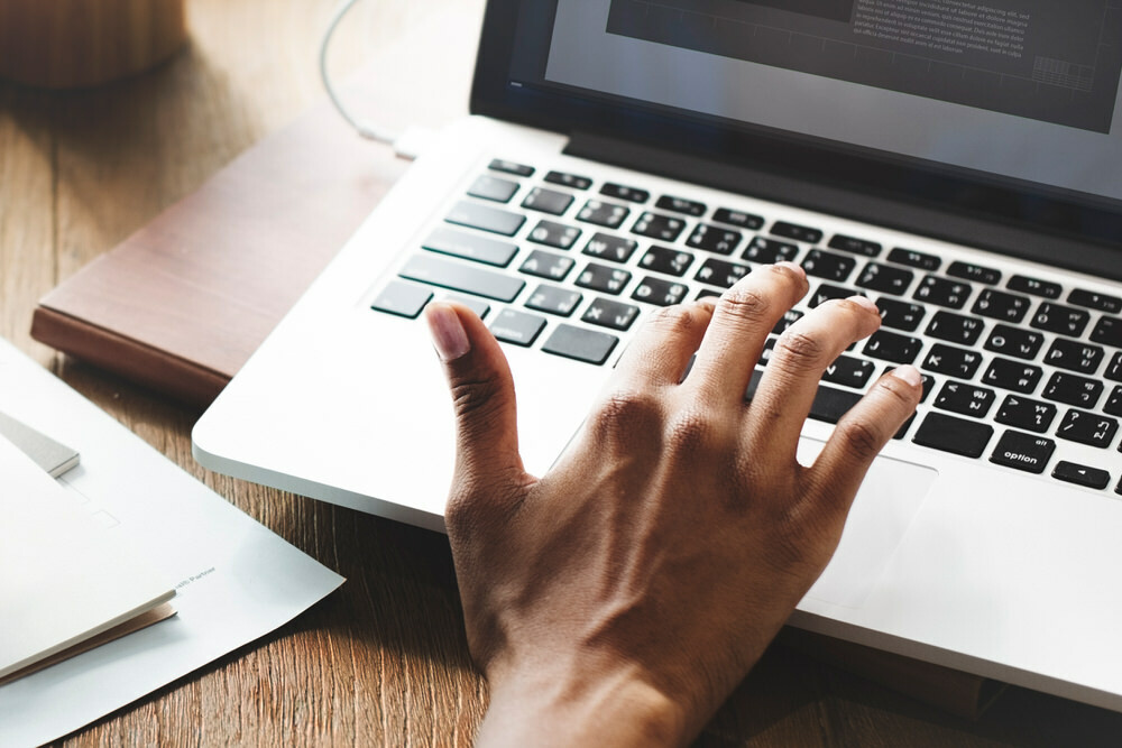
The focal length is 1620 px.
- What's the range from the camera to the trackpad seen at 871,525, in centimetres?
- approx. 45.4 centimetres
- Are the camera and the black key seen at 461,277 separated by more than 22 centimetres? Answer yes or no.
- yes
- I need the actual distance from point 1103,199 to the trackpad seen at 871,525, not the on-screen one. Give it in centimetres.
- approx. 13.8 centimetres
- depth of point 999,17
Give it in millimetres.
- approx. 501 millimetres
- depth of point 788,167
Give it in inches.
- approx. 21.1 inches
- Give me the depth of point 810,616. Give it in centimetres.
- approx. 43.4 centimetres
